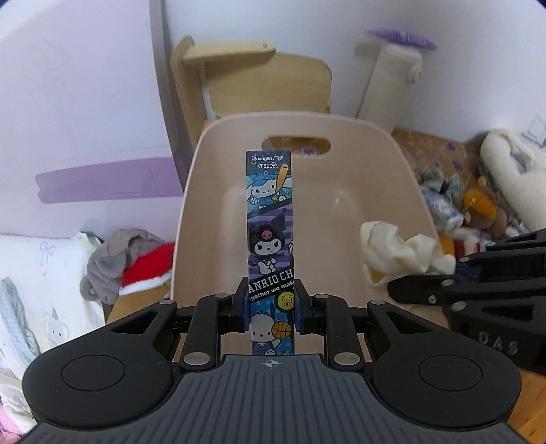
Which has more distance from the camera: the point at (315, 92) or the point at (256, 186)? the point at (315, 92)
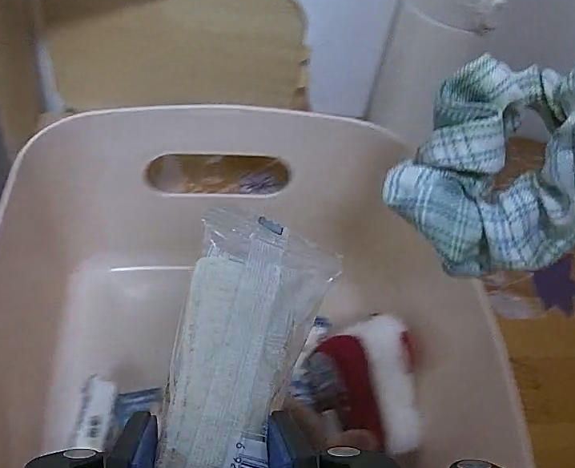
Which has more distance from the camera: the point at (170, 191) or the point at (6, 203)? the point at (170, 191)
